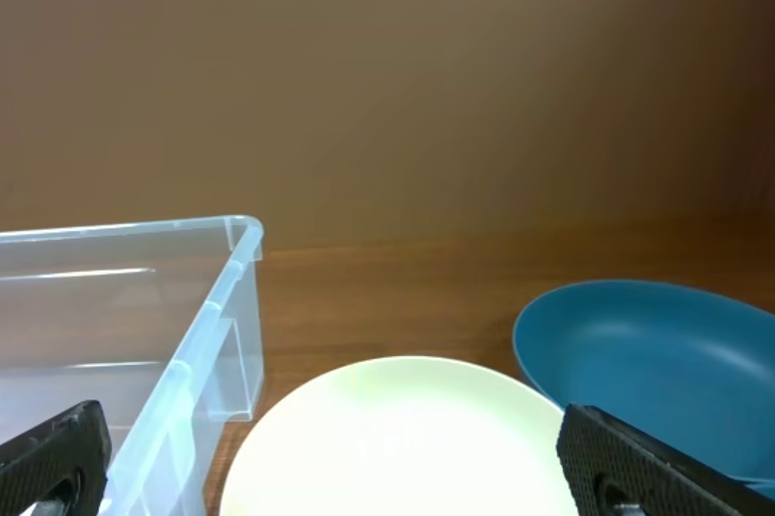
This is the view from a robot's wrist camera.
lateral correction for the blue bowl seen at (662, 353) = Right: 10.1 in
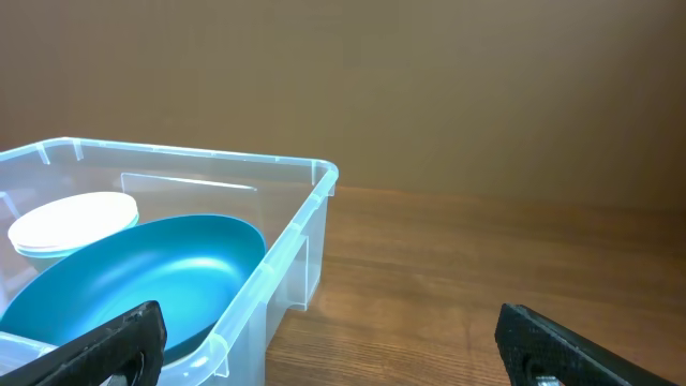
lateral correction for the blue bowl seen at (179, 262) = Left: 6.9 in
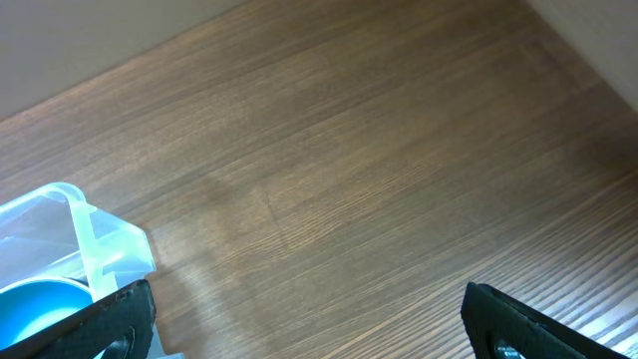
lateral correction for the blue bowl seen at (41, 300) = Left: 12.0 in
